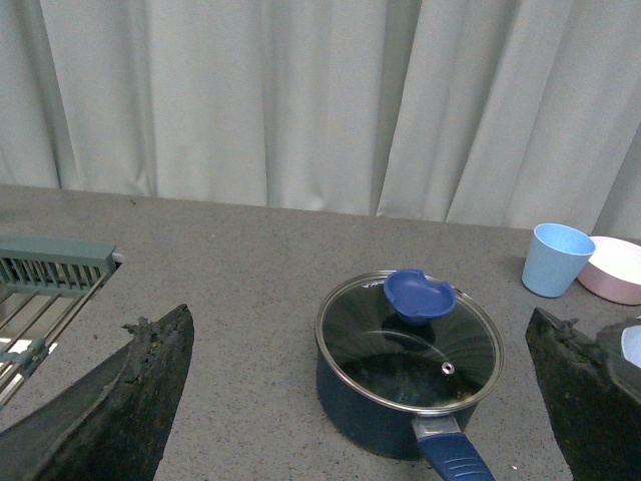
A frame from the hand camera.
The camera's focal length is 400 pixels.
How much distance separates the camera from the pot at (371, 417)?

The depth is 0.321 metres.

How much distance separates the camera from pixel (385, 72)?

The depth is 0.589 metres.

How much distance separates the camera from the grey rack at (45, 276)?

The depth is 0.608 metres.

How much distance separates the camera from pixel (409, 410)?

The depth is 0.301 metres.

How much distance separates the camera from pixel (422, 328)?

The depth is 0.383 metres.

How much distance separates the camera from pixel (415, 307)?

The depth is 0.340 metres.

